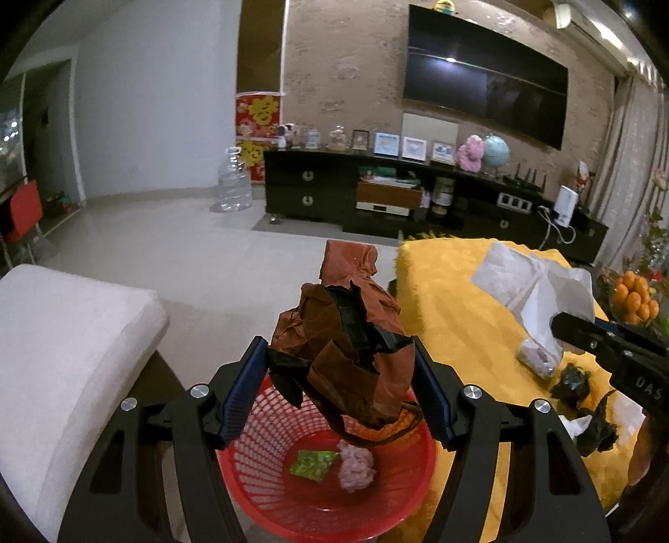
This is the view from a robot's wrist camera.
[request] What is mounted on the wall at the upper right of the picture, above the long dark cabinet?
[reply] A flat-screen television
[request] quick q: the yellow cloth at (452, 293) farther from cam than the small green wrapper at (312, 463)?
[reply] Yes.
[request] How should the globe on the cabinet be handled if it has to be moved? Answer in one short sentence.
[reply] Lift it gently by its base and keep it upright.
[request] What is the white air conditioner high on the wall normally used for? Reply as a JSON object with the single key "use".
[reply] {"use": "cooling or heating the air in a room"}
